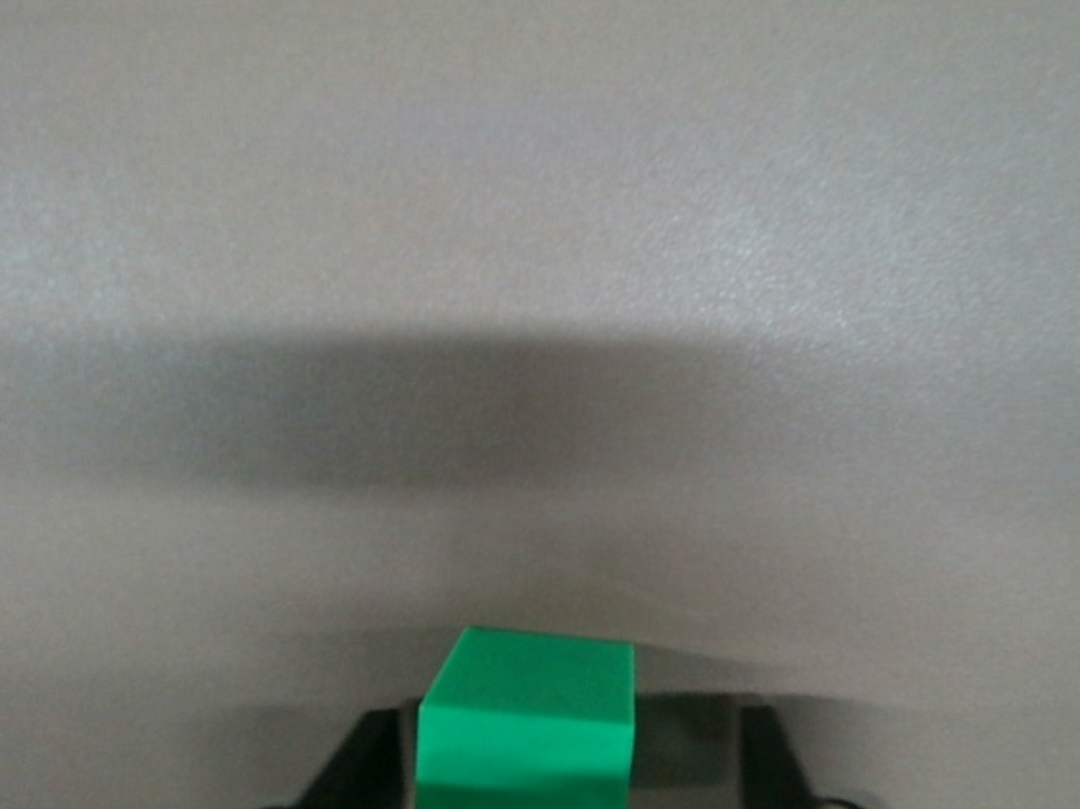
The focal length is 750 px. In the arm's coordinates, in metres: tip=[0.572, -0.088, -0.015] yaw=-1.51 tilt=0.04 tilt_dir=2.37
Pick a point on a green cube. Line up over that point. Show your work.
Green cube: pixel (523, 784)
Where the gripper would land: (570, 734)
Offset right in the image ≈ -0.004 m
Offset up in the image ≈ 0.014 m, ignoring height (the point only appears below the landing spot because of the viewpoint)
Image right, in the arm's axes = (cos(yaw), sin(yaw)) = (cos(-1.51), sin(-1.51)) = (0.061, -0.998)
Image up, in the arm's axes = (-sin(yaw), cos(yaw)) = (0.998, 0.061)
Move = offset right · image right + offset up · image up = -0.004 · (0.061, -0.998) + 0.014 · (0.998, 0.061) = (0.014, 0.005) m
New position = tip + move = (0.572, -0.088) + (0.014, 0.005) = (0.586, -0.083) m
Distance to move = √(0.014² + 0.005²) = 0.015 m
Lined up to begin with (within 0.02 m)? 0.015 < 0.02, so yes
